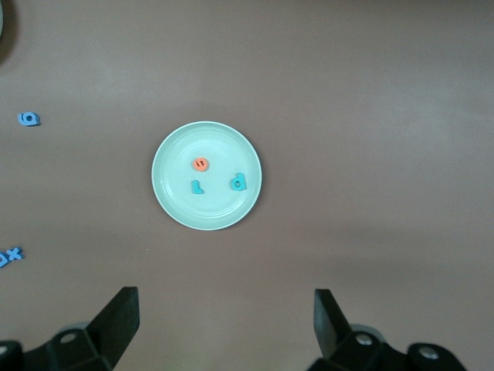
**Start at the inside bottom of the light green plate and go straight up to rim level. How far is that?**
2.1 centimetres.

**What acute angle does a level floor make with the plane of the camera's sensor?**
8°.

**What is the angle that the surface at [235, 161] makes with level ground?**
2°.

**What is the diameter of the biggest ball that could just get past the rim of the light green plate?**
18.8 centimetres.

